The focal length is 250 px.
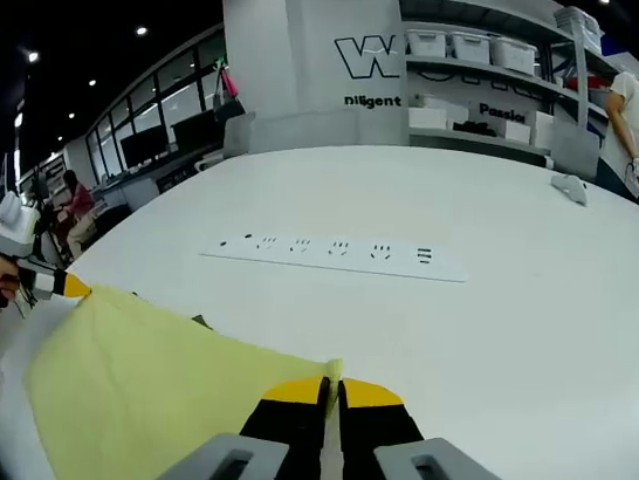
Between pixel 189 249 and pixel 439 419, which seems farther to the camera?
pixel 189 249

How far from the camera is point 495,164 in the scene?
1.710 ft

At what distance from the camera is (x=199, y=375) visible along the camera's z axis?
0.433 ft

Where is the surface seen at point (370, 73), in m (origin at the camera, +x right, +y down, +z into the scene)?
(0.451, -1.575, 1.895)

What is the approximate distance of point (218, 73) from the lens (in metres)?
1.872

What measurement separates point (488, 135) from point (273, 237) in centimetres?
184.7

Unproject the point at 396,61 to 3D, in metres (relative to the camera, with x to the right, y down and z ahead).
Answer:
(0.672, -1.666, 1.759)

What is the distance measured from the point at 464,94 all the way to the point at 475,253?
2330 millimetres

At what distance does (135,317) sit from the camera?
0.601ft

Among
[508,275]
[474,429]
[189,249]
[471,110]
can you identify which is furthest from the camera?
[471,110]

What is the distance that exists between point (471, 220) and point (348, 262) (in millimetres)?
177

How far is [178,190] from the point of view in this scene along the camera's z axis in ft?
2.095

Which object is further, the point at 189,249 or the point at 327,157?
the point at 327,157

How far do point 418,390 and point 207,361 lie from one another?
5.40 inches

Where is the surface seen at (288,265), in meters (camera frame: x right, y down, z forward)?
(-0.030, 0.024, 0.239)

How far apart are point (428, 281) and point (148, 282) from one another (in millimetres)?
307

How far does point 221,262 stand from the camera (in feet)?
0.849

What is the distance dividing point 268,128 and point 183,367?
93.6 centimetres

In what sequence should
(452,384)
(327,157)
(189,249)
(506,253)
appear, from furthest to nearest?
1. (327,157)
2. (189,249)
3. (506,253)
4. (452,384)

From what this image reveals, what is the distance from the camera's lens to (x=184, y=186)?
2.156 ft

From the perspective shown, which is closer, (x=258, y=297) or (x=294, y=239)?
(x=258, y=297)

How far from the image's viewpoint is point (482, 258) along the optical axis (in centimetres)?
20.6

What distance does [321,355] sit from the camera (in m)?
0.146
